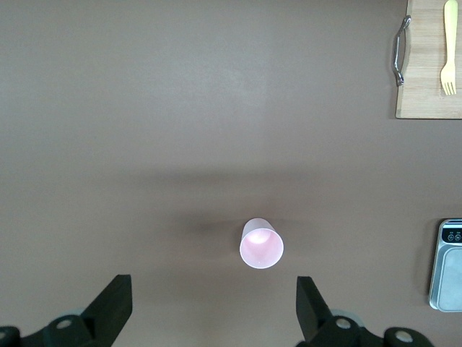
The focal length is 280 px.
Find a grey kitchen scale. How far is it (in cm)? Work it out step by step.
Position in the image: (445, 296)
Edges: (445, 220), (445, 311)
Size in pixels = 311 − 220 = 91 px
Physical size ≈ 19.4 cm
Depth = focal length × physical size / size in pixels = 280 × 19.4 / 91 = 59.7 cm
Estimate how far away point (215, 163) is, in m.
0.538
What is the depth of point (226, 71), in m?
0.508
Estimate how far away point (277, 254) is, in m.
0.499
